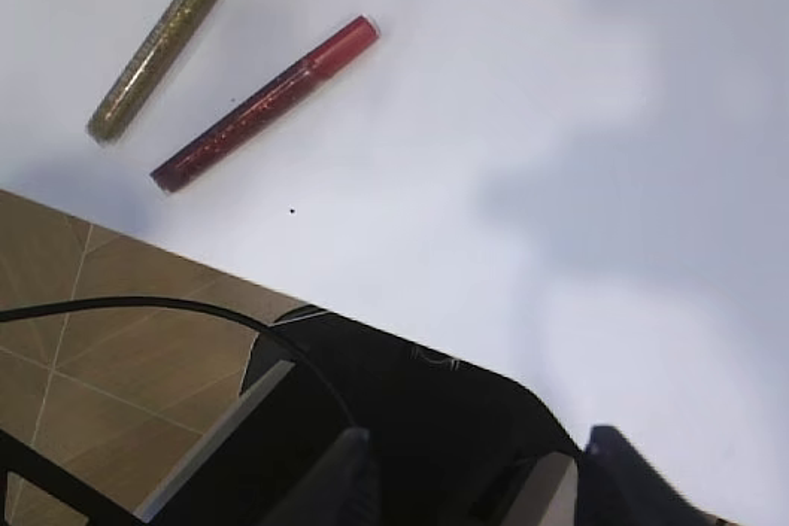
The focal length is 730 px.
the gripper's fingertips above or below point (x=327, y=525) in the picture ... Above.
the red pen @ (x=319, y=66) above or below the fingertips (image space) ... Above.
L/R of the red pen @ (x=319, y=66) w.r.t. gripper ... Left.
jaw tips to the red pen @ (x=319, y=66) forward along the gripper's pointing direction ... 25.3 centimetres.
